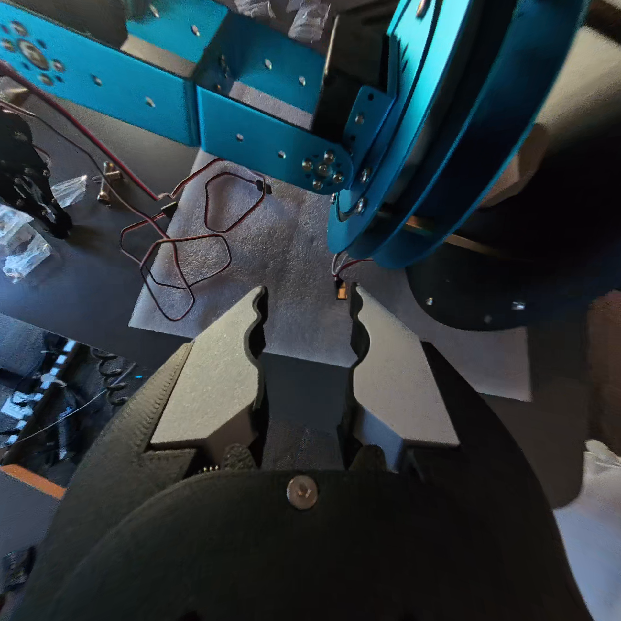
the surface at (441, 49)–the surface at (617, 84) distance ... 0.076 meters
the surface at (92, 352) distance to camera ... 1.292 meters
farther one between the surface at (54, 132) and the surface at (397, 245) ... The surface at (54, 132)
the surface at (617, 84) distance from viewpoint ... 0.089 meters
